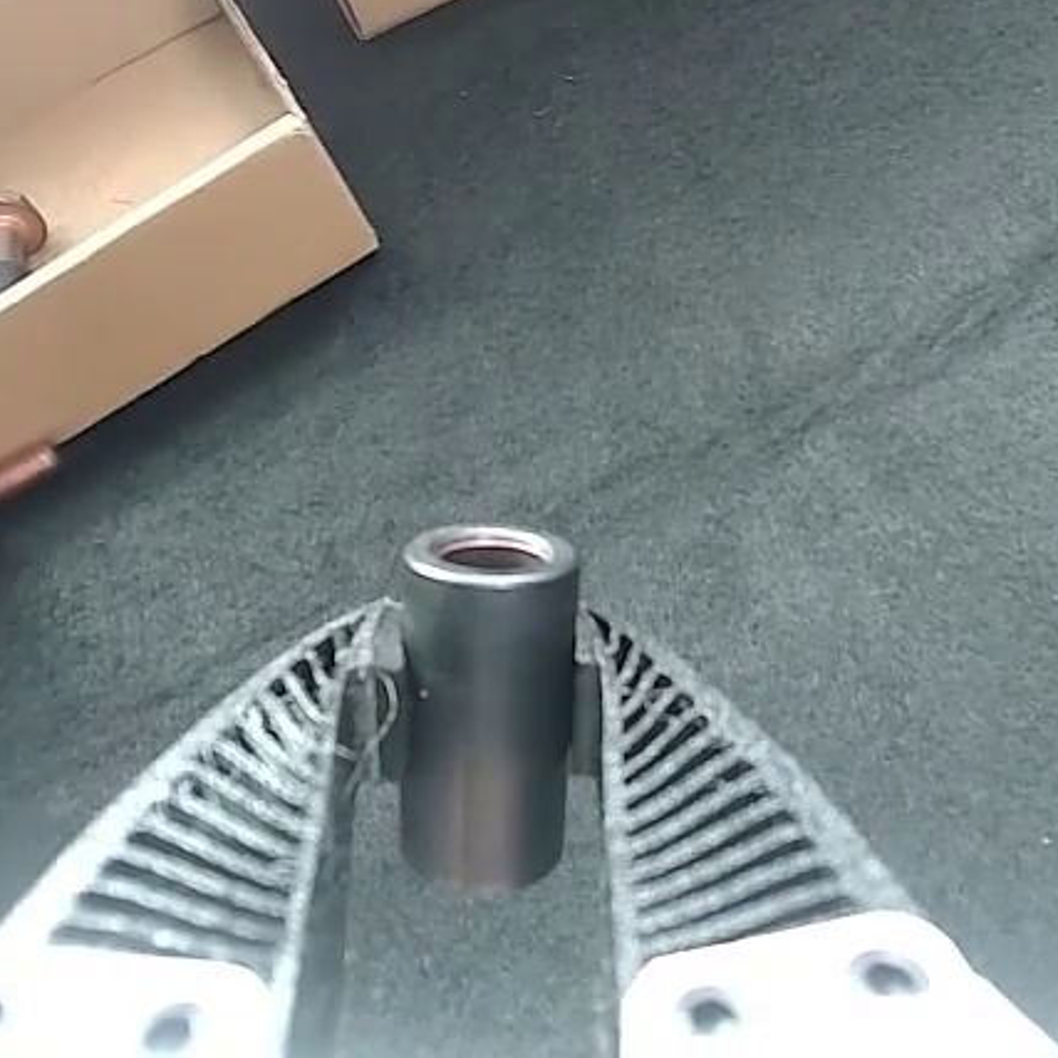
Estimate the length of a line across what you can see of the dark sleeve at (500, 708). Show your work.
Actual span ≈ 1.9 cm
Edge pixels: (402, 698), (575, 716)
Span in the image = √((575 - 402)² + (716 - 698)²) = 174 px
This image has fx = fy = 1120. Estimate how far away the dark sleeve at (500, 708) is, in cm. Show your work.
Depth = focal length × actual span / span in the image = 1120 × 1.9 / 174 = 12.2 cm
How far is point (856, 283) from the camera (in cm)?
23.8
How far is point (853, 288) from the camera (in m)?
0.237
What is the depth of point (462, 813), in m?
0.123
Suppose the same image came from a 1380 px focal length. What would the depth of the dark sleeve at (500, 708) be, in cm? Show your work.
Depth = focal length × actual span / span in the image = 1380 × 1.9 / 174 = 15.1 cm
